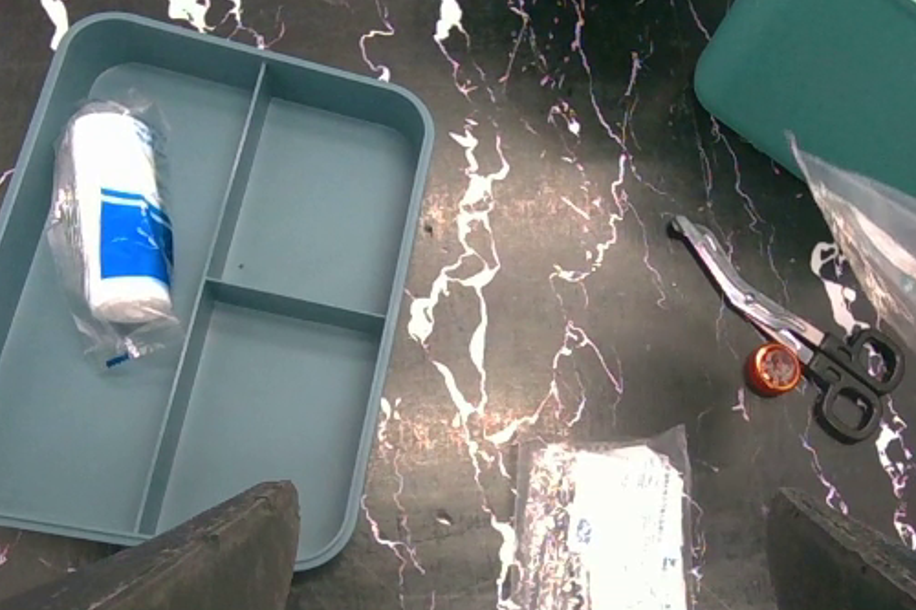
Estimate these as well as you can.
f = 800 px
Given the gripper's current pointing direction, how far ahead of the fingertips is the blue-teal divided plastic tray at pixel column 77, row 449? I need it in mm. 107 mm.
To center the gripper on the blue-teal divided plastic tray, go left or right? Left.
